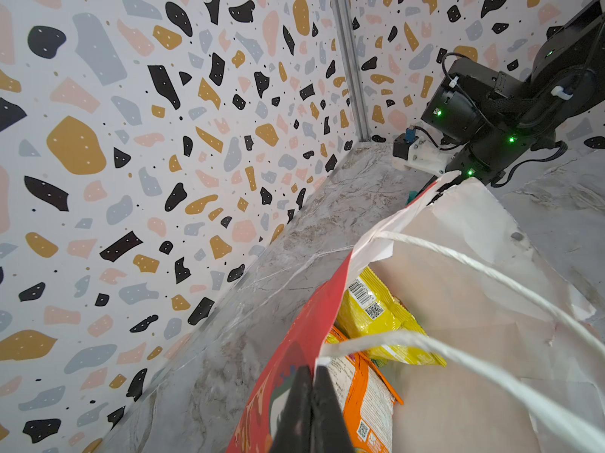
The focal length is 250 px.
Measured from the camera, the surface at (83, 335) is 39.0cm away.
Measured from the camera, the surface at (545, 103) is 22.8cm away.
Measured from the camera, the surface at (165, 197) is 44.0cm away.
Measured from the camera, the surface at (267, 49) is 51.9cm away.
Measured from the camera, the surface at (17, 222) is 32.2cm away.
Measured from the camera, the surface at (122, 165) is 38.7cm away.
